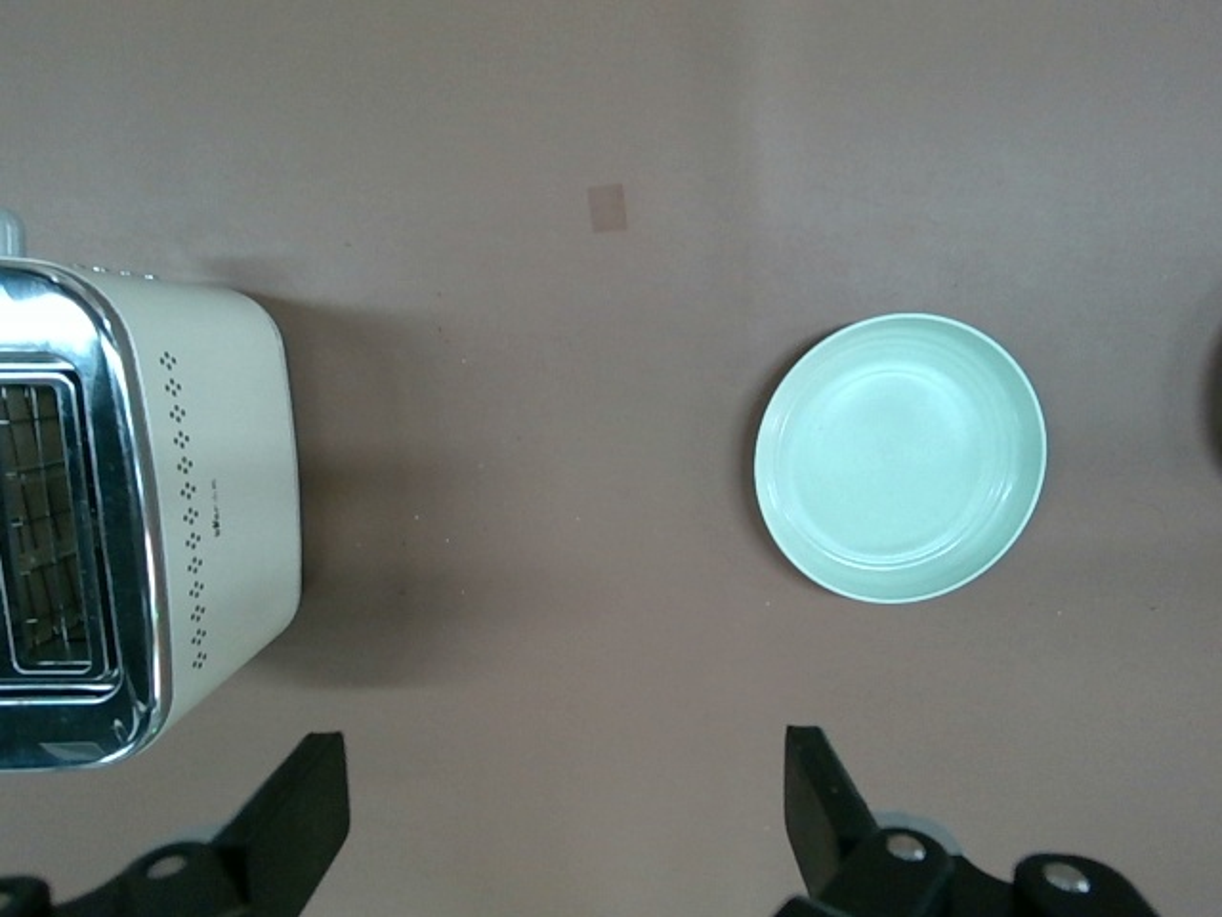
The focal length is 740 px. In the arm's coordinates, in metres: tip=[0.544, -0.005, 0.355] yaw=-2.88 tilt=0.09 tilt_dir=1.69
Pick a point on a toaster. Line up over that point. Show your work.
Toaster: pixel (149, 543)
Where the gripper would land: (608, 464)
Offset right in the image ≈ -0.215 m
Offset up in the image ≈ -0.002 m
Image right, in the arm's axes = (cos(yaw), sin(yaw)) = (cos(-2.88), sin(-2.88)) = (-0.966, -0.259)
Image up, in the arm's axes = (-sin(yaw), cos(yaw)) = (0.259, -0.966)
Move = offset right × image right + offset up × image up = -0.215 × (-0.966, -0.259) + (-0.002) × (0.259, -0.966) = (0.207, 0.058) m
Target = tip + move = (0.544, -0.005) + (0.207, 0.058) = (0.751, 0.053) m
Distance to move = √(0.207² + 0.058²) = 0.215 m
Lined up to begin with (within 0.02 m)? 0.215 ≥ 0.02, so no
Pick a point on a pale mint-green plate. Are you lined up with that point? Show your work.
Pale mint-green plate: pixel (902, 449)
Where the gripper would land: (608, 464)
Offset right in the image ≈ 0.205 m
Offset up in the image ≈ 0.007 m
Image right, in the arm's axes = (cos(yaw), sin(yaw)) = (cos(-2.88), sin(-2.88)) = (-0.966, -0.259)
Image up, in the arm's axes = (-sin(yaw), cos(yaw)) = (0.259, -0.966)
Move = offset right × image right + offset up × image up = 0.205 × (-0.966, -0.259) + 0.007 × (0.259, -0.966) = (-0.196, -0.060) m
Target = tip + move = (0.544, -0.005) + (-0.196, -0.060) = (0.348, -0.065) m
Distance to move = √((-0.196)² + (-0.060)²) = 0.205 m
Lined up (within 0.02 m)? 0.205 ≥ 0.02, so no
